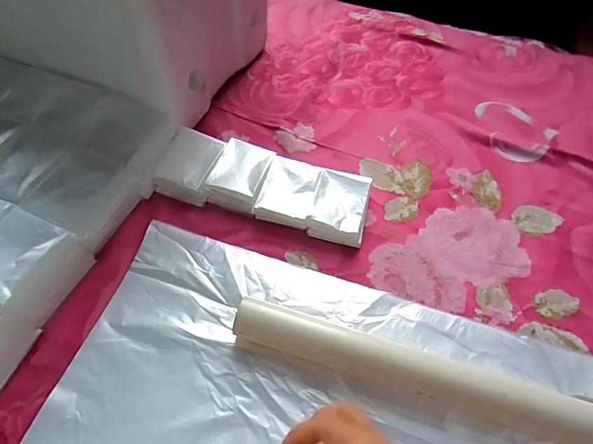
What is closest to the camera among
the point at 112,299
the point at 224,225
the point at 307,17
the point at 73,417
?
the point at 73,417

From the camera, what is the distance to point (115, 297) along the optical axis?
0.409 meters

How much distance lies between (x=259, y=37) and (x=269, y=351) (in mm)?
482

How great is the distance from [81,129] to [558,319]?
0.569m

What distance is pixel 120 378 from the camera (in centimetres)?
36.6

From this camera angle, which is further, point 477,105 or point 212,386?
point 477,105

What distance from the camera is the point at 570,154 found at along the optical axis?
0.543 m

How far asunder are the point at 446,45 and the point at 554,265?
427 mm

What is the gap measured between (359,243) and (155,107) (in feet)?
0.939

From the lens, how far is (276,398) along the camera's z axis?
36.0 cm

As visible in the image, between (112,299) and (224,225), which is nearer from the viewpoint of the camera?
(112,299)

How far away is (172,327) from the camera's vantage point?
1.297 feet

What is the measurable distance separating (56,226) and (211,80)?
0.914 ft

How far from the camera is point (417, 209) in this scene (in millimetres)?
494

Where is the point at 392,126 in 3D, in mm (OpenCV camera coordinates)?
(141, -140, 571)

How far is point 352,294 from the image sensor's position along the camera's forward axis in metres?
0.421

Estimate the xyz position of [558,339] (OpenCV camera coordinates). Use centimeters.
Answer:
(27.4, 12.3, 40.9)

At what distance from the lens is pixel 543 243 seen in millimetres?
472

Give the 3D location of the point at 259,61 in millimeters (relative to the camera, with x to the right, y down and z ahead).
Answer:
(-62, -265, 643)

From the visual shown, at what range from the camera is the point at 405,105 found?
60.1cm

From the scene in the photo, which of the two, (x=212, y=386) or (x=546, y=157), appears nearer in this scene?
(x=212, y=386)

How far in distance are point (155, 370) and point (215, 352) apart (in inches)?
2.30

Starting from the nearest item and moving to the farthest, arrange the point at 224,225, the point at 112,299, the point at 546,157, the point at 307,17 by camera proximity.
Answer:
the point at 112,299 < the point at 224,225 < the point at 546,157 < the point at 307,17
